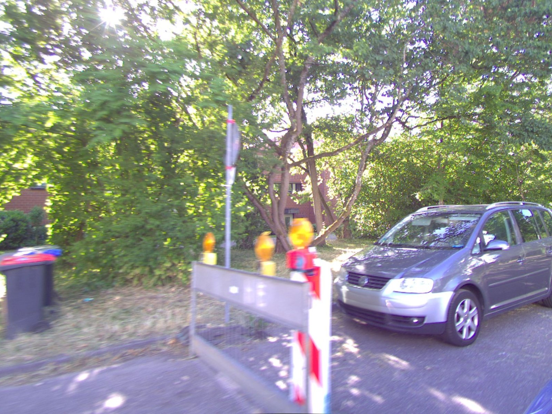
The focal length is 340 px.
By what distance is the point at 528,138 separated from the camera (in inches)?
333

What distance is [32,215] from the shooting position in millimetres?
16560

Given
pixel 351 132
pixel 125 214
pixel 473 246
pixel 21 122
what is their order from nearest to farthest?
1. pixel 473 246
2. pixel 21 122
3. pixel 125 214
4. pixel 351 132

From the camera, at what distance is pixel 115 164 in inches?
224

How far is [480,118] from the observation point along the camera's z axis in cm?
966

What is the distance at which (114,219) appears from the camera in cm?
650

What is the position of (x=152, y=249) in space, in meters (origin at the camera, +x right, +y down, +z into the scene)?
(-2.08, 0.69, 5.90)

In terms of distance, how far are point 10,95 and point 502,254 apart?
7446mm

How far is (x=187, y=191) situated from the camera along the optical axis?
6072 millimetres

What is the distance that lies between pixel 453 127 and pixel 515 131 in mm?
2000

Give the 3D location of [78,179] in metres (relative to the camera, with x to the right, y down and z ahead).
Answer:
(-3.79, -0.50, 6.76)

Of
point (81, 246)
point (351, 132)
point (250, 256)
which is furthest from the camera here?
point (351, 132)

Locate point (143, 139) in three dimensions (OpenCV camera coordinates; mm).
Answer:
(-2215, -1092, 5838)

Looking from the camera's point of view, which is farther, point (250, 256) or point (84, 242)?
point (250, 256)

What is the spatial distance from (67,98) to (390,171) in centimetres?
1501

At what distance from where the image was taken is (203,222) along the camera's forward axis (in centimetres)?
588

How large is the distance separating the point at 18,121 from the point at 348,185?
1213 centimetres

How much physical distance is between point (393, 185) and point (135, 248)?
1335 centimetres

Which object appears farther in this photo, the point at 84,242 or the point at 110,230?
the point at 84,242

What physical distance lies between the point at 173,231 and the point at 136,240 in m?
0.85

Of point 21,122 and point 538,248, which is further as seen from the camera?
point 21,122

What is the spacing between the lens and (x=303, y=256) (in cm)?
955

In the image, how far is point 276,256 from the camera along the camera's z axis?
32.3ft
